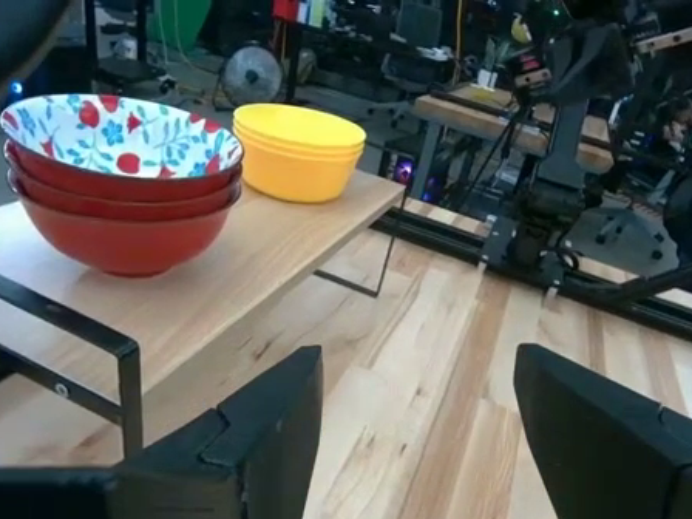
Find which of the yellow bowl at (288, 121) and the top floral bowl at (130, 138) is closer to the robot's fingertips. The top floral bowl
Which way to the mini bowl at (133, 249) from the tool tip, left or right? Left
